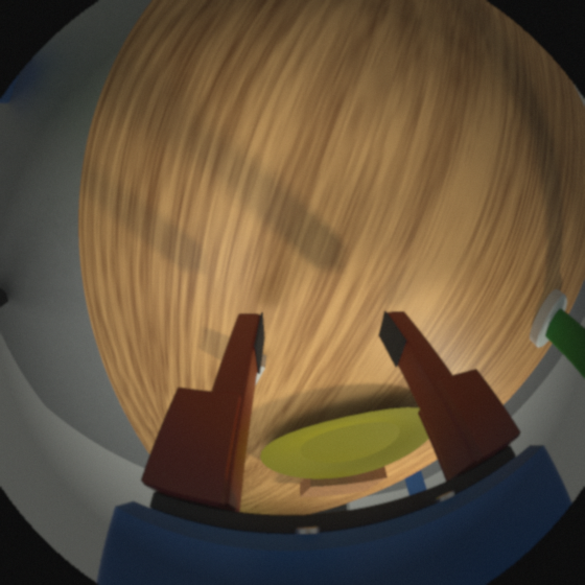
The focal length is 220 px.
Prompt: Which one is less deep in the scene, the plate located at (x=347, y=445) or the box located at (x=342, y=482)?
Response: the plate

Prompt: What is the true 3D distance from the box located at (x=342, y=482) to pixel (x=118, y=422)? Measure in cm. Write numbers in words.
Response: two hundred fifty-three centimetres

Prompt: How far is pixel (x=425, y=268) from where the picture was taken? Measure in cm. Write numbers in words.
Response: thirteen centimetres

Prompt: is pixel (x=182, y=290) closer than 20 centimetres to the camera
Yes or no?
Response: yes

